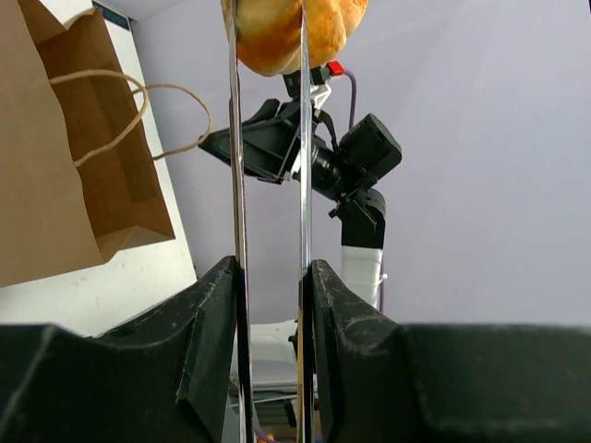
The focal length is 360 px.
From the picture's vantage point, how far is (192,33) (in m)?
0.92

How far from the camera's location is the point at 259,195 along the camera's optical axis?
93.4 centimetres

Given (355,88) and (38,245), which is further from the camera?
(355,88)

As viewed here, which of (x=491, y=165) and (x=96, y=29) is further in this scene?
(x=491, y=165)

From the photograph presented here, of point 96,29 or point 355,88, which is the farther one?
point 355,88

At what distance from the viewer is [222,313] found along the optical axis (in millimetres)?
114

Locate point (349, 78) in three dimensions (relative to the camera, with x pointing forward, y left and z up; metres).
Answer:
(0.818, -0.138, 0.331)

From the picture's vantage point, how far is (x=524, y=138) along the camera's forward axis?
740 mm

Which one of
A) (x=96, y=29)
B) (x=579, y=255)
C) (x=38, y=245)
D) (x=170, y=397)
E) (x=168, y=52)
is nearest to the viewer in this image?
(x=170, y=397)

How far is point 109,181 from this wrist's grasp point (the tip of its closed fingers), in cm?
32.6

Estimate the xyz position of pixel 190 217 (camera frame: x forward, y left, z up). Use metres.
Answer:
(0.990, 0.267, 0.021)

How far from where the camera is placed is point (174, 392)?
0.07 meters

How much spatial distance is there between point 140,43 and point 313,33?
3.261 feet

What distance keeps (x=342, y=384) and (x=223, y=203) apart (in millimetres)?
918

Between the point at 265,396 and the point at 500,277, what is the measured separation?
0.66 meters

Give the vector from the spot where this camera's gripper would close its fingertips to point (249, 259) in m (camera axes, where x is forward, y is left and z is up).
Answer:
(0.826, 0.099, -0.077)

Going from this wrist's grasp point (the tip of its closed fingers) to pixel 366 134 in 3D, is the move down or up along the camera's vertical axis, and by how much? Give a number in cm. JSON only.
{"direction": "up", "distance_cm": 12.8}

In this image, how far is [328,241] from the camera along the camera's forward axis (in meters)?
0.90

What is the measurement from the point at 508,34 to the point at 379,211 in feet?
1.78

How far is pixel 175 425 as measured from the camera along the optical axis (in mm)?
74

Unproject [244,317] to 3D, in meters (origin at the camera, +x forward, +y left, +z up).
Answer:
(0.135, 0.016, -0.034)

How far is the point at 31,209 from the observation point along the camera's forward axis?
0.31 metres

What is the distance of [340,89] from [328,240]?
0.36m

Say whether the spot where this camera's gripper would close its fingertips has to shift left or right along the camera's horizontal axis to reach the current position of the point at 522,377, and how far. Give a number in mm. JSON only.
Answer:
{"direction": "right", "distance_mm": 25}

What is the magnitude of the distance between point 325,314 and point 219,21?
0.97 m

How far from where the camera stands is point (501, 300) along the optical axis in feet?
2.64

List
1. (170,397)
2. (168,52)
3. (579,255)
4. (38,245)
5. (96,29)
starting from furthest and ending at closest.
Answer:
(168,52), (579,255), (96,29), (38,245), (170,397)
